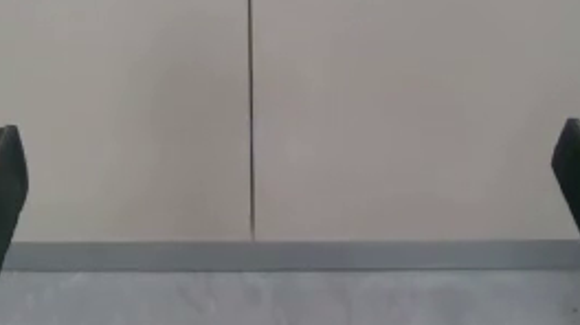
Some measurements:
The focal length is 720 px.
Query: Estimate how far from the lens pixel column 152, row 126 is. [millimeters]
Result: Roughly 772 mm
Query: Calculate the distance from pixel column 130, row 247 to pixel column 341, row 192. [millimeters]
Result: Roughly 309 mm
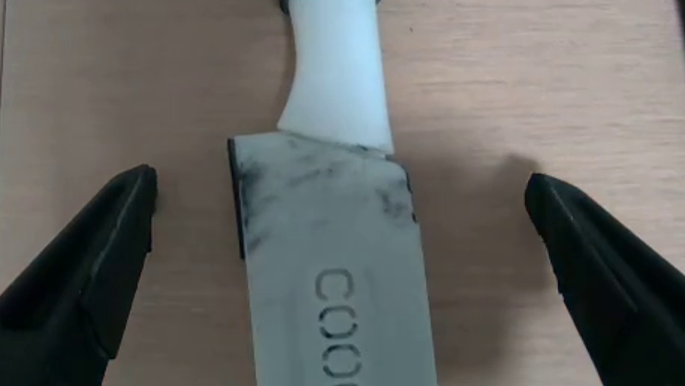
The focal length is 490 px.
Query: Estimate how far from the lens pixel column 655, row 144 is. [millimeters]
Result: Roughly 160 mm
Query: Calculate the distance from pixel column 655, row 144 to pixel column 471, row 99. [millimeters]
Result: Roughly 60 mm
